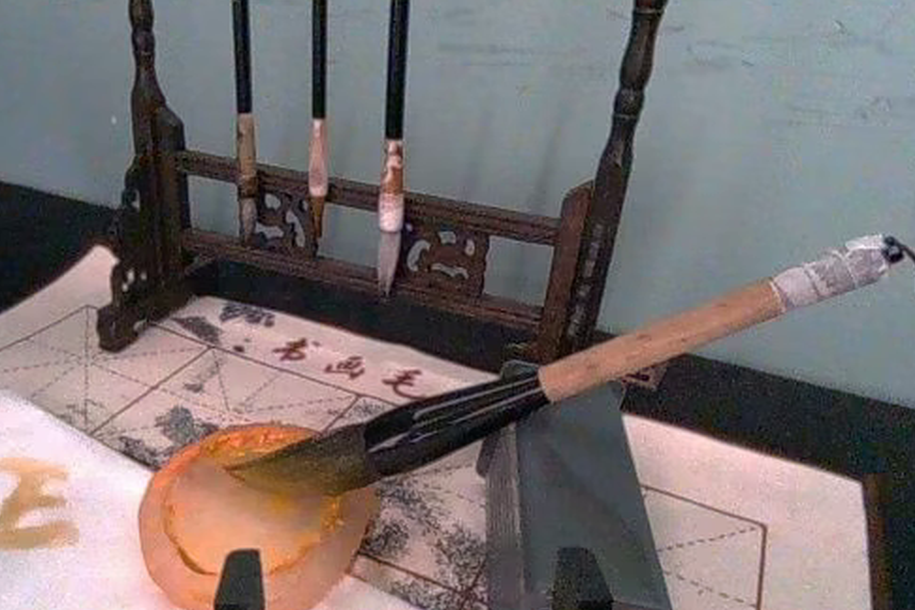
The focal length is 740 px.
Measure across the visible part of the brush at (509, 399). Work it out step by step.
Actual size ≈ 23.8 cm
Edges: (263, 489), (900, 257)
Size in the image = √((900 - 263)² + (489 - 257)²) = 678 px
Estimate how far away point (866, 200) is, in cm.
37.9
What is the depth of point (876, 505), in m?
0.33
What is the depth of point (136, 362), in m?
0.42
